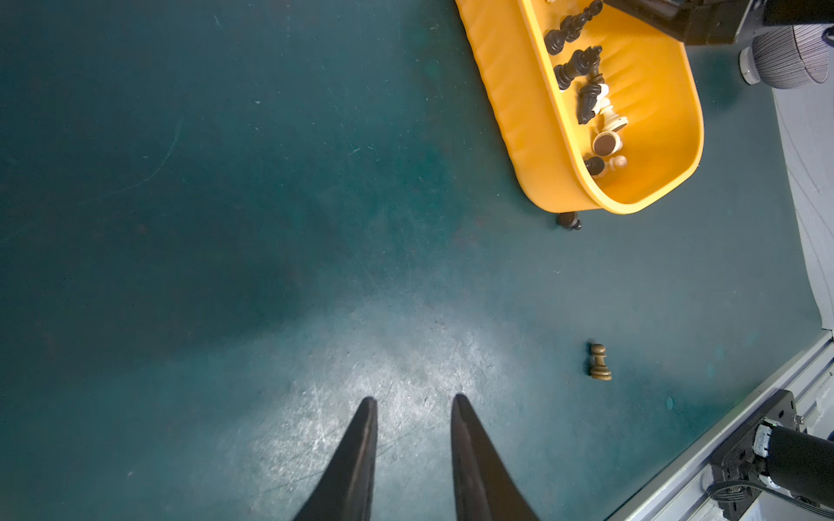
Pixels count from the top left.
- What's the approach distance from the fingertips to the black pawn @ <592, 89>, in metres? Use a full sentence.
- Along the gripper's pointing direction, the black pawn @ <592, 89> lies ahead of the fingertips by 0.237 m.
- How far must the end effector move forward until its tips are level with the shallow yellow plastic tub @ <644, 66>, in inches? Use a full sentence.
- Measured along the approach axis, the fingertips are short of the shallow yellow plastic tub @ <644, 66> by 9.2 in.
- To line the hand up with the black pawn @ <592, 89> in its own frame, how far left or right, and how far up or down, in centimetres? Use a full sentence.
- The gripper should go 16.3 cm to the right and 9.3 cm up.
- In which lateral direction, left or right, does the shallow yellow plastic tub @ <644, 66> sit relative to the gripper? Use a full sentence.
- Relative to my fingers, the shallow yellow plastic tub @ <644, 66> is on my right.
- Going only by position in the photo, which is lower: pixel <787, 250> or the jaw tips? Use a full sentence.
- In the photo, the jaw tips appear lower than pixel <787, 250>.
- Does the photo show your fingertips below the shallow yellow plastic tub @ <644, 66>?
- Yes.
